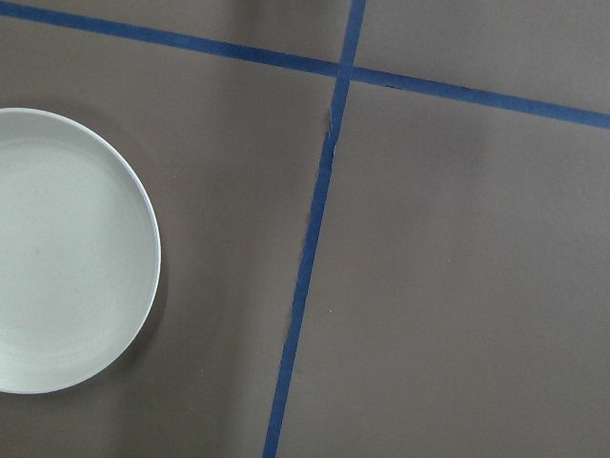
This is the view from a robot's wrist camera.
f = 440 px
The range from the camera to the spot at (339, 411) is 33 cm.
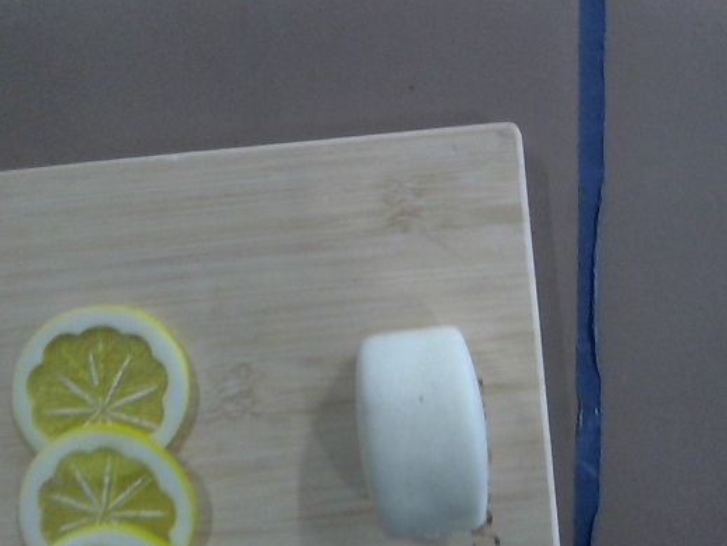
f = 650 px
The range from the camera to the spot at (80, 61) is 24 cm.
